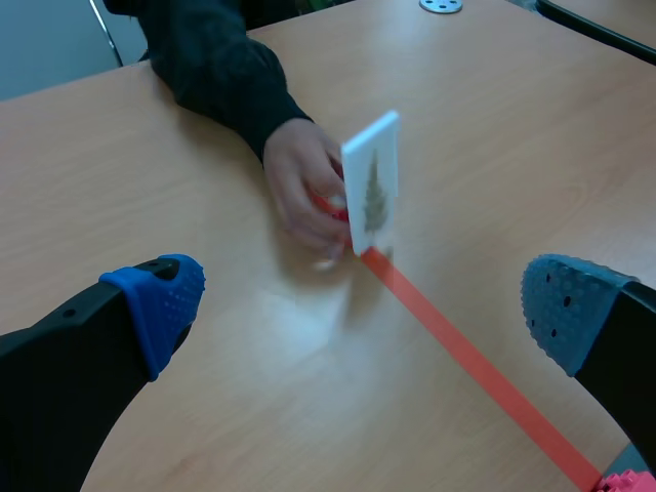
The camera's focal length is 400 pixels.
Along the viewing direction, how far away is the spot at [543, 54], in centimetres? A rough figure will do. 57 centimetres
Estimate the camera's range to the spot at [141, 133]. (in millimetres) 458 millimetres
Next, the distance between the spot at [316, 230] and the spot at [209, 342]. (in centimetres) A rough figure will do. 12 centimetres
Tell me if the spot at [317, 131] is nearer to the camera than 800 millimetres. yes
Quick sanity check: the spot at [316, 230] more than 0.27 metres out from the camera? yes
